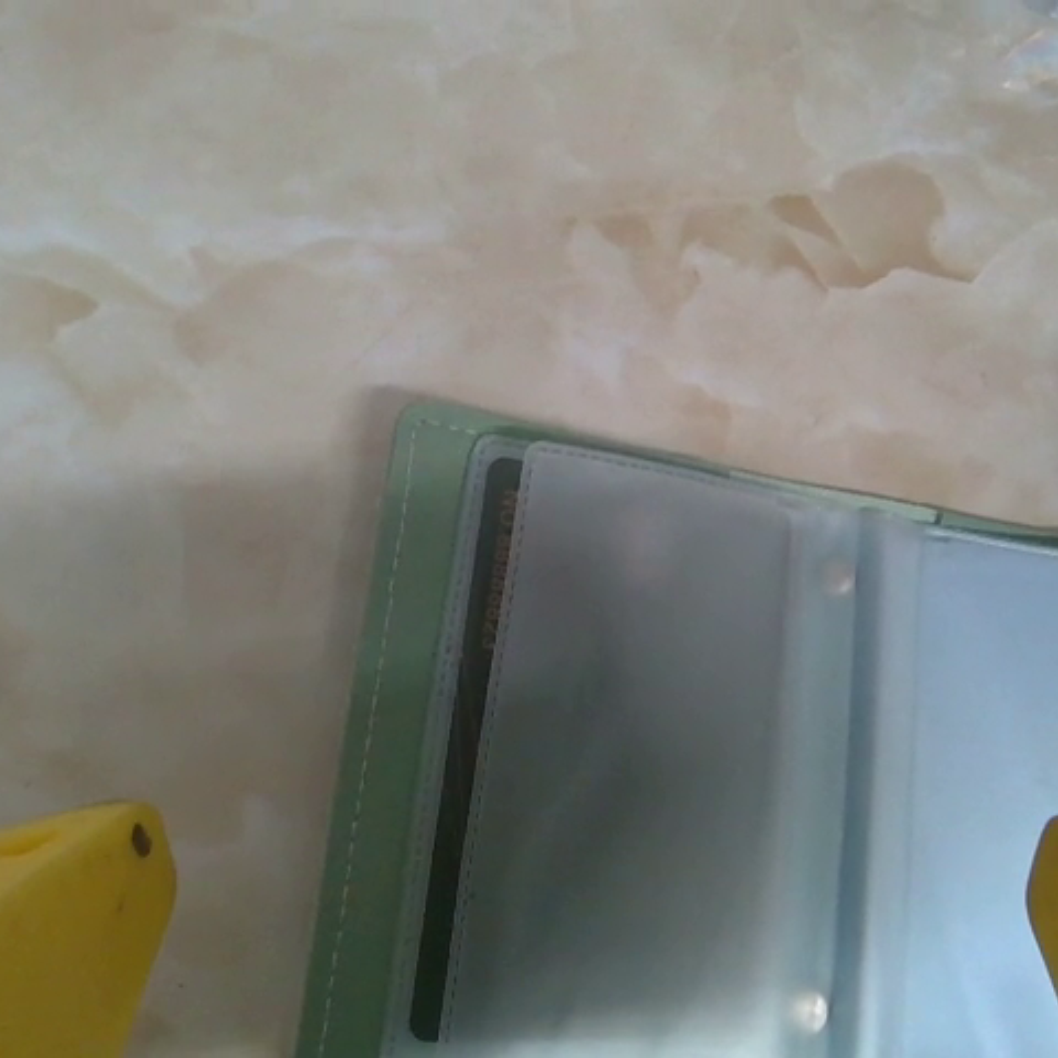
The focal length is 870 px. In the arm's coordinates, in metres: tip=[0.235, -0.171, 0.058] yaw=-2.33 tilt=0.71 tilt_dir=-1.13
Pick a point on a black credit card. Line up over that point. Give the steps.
Black credit card: pixel (503, 474)
Where the gripper would land: (526, 814)
Gap right in the image ≈ -0.004 m
Gap up in the image ≈ 0.052 m
Image right, in the arm's axes = (cos(yaw), sin(yaw)) = (cos(-2.33), sin(-2.33)) = (-0.688, -0.725)
Image up, in the arm's axes = (-sin(yaw), cos(yaw)) = (0.725, -0.688)
Move = gap right × image right + gap up × image up = -0.004 × (-0.688, -0.725) + 0.052 × (0.725, -0.688) = (0.040, -0.033) m
New position = tip + move = (0.235, -0.171) + (0.040, -0.033) = (0.275, -0.204) m
Length of the move = √(0.040² + (-0.033)²) = 0.052 m
Lined up already (within 0.02 m)? 0.052 ≥ 0.02, so no
